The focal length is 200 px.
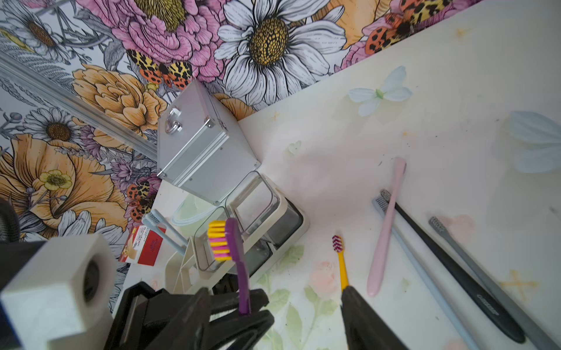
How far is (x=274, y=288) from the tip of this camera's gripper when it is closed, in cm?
26.5

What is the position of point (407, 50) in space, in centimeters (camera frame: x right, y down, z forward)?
(26.0, -24.3, 38.6)

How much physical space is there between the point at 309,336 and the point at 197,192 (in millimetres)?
343

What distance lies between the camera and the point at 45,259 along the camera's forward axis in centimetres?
8.2

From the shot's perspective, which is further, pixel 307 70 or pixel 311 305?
pixel 307 70

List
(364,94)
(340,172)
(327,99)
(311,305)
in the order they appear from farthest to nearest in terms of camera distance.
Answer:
(327,99) > (364,94) > (340,172) > (311,305)

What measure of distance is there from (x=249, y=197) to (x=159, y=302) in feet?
0.621

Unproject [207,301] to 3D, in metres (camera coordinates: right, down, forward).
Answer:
(-0.031, 0.050, 0.089)

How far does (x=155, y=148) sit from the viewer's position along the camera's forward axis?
816 mm

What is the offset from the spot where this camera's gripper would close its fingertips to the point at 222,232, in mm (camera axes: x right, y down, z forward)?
(-28, -27, 7)

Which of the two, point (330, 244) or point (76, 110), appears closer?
point (330, 244)

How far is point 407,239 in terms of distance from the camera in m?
0.262

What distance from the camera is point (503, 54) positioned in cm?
29.1

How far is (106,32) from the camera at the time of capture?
456 mm

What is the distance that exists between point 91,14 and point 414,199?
716 millimetres

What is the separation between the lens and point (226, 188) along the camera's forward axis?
0.484 meters

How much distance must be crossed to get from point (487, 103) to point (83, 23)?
78.8 cm

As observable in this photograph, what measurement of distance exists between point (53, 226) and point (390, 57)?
940 mm

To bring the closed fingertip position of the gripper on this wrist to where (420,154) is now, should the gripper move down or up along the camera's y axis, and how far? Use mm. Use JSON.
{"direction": "up", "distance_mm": 91}

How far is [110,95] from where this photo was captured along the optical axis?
0.609 metres

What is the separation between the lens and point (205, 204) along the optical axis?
541 mm

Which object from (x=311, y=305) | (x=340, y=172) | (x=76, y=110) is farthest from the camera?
(x=76, y=110)

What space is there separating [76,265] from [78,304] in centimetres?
1.5

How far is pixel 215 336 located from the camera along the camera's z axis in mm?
118

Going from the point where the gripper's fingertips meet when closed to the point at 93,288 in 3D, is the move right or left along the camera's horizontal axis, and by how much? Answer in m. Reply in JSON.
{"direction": "left", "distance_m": 0.091}

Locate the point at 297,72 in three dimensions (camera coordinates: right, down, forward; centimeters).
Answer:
(5.5, -26.3, 50.1)
